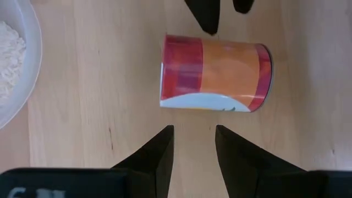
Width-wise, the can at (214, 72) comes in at 6 centimeters.
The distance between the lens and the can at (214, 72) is 13 centimeters.
